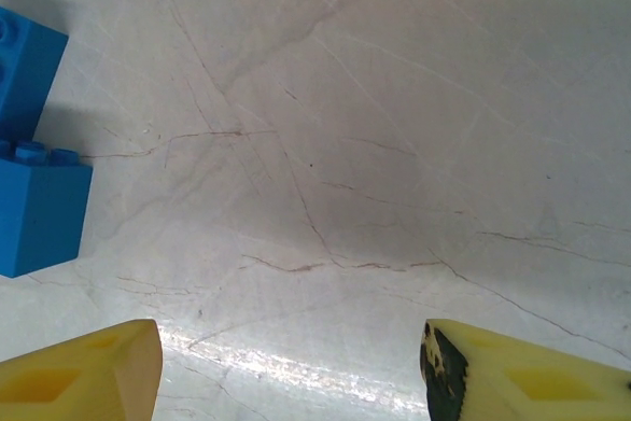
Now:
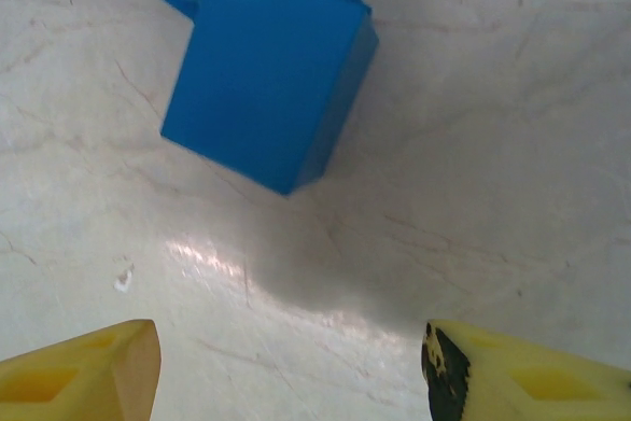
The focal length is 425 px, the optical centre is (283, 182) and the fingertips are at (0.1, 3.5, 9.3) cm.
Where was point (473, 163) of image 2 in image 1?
[157, 234]
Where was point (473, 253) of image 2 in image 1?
[170, 291]
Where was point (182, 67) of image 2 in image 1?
out of view
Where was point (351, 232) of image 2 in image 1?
[101, 291]
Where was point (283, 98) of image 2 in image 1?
[1, 223]
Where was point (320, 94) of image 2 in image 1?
[18, 217]
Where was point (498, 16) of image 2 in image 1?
[150, 145]
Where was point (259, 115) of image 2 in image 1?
out of view
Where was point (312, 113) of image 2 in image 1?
[16, 228]
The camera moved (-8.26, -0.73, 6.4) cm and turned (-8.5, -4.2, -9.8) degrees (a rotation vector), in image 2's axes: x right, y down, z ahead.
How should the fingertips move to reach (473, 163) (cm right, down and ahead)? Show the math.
Same point in image 1: (157, 234)
Lens distortion: small
Without the rotation = (157, 234) rotated by (8.5, 4.2, 9.8) degrees = (189, 152)
Shift in x = 189 − 473 = -284 px
Pixels from centre = 189 − 283 = -94 px
Depth = (focal length × move right − pixels from centre × move ahead) / shift = (425 × (-8.26) − (-94) × 6.4) / (-284) = (-3510.5 − (-601.6)) / (-284) = -2908.9 / (-284) = 10.2 cm
Right of the camera = (x − centre x) × depth / focal length = (473 − 283) × 10.2 / 425 = 4.6 cm
Down from the camera = (y − centre y) × depth / focal length = (163 − 182) × 10.2 / 425 = -0.5 cm
Offset = (right, down, depth) − fingertips = (4.6, -0.5, 10.2) − (0.1, 3.5, 9.3) = (4.5, -4.0, 0.9) cm
Between the fingers? no
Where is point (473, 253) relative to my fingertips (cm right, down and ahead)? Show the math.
Same point in image 1: (170, 291)
Lens distortion: small
Without the rotation = (170, 291) rotated by (8.5, 4.2, 9.8) degrees = (194, 208)
Shift in x = 194 − 473 = -279 px
Pixels from centre = 194 − 283 = -89 px
Depth = (focal length × move right − pixels from centre × move ahead) / shift = (425 × (-8.26) − (-89) × 6.4) / (-279) = (-3510.5 − (-569.6)) / (-279) = -2940.9 / (-279) = 10.5 cm
Right of the camera = (x − centre x) × depth / focal length = (473 − 283) × 10.5 / 425 = 4.7 cm
Down from the camera = (y − centre y) × depth / focal length = (253 − 182) × 10.5 / 425 = 1.8 cm
Offset = (right, down, depth) − fingertips = (4.7, 1.8, 10.5) − (0.1, 3.5, 9.3) = (4.6, -1.7, 1.2) cm
Between the fingers? no
